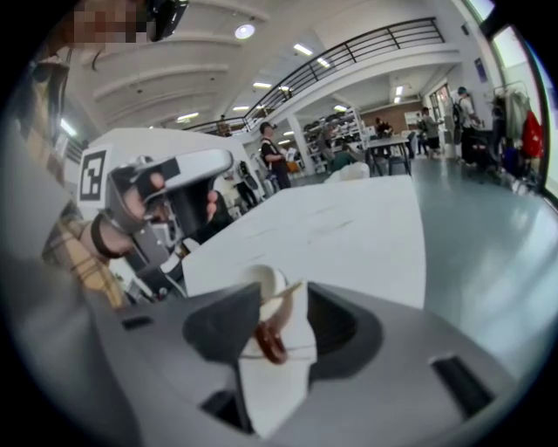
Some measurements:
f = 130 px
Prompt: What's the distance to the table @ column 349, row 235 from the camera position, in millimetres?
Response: 266

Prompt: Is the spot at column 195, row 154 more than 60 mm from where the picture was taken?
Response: yes

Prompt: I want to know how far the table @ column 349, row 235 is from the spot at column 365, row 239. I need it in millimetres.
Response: 38

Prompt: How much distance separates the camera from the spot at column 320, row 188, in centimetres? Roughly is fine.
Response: 61

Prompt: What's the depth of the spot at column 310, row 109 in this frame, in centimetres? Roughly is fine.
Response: 377

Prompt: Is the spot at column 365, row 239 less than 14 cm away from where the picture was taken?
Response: no

